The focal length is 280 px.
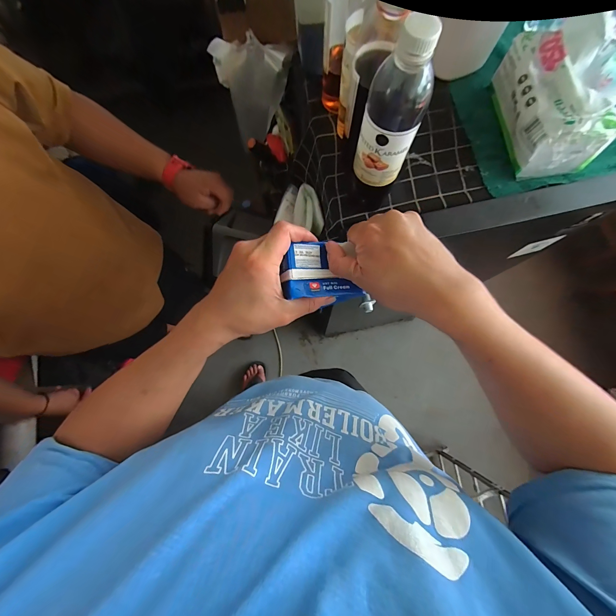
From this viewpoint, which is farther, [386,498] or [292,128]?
[292,128]

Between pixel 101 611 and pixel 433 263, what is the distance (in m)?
0.306

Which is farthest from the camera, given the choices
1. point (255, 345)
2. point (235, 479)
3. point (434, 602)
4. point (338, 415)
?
point (255, 345)

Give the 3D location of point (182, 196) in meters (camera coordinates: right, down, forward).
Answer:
(-0.245, -0.218, 0.547)

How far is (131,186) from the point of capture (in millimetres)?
1443

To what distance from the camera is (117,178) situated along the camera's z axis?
1350 mm

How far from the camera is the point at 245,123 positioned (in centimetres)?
71.9

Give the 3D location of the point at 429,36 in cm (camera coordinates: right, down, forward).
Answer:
(10.0, -22.5, 23.2)

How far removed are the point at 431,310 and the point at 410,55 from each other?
8.99 inches

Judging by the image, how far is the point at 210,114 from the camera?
1.986 meters

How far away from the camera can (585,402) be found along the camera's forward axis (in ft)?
0.768

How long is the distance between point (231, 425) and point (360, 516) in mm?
152

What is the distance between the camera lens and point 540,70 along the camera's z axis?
0.412 m

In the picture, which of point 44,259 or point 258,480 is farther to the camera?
point 44,259

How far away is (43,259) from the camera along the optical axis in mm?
502

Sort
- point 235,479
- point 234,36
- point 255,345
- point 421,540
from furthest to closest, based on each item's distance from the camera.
point 255,345, point 234,36, point 235,479, point 421,540

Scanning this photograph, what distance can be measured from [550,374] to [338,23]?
0.493 metres

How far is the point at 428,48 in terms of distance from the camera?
242 millimetres

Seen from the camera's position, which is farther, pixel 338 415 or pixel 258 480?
pixel 338 415

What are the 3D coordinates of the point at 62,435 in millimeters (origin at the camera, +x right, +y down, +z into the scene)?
(-265, 137, 303)

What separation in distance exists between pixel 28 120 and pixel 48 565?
1.818 ft

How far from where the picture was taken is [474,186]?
460 millimetres

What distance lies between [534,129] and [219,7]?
608 mm
